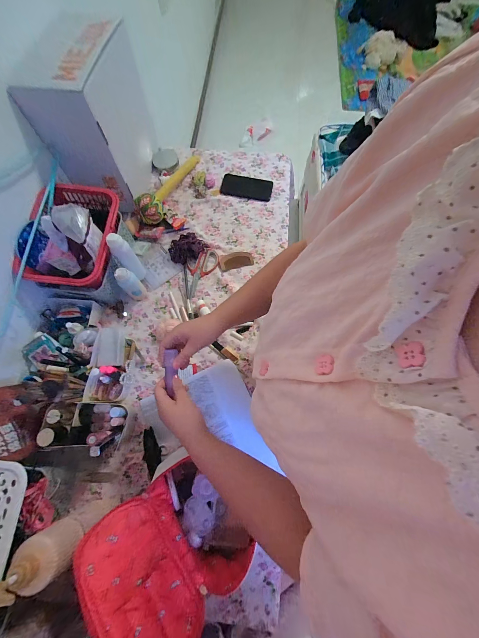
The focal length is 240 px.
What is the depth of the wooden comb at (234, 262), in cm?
70.3
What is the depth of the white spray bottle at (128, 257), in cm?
59.8
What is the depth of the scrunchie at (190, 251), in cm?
69.7
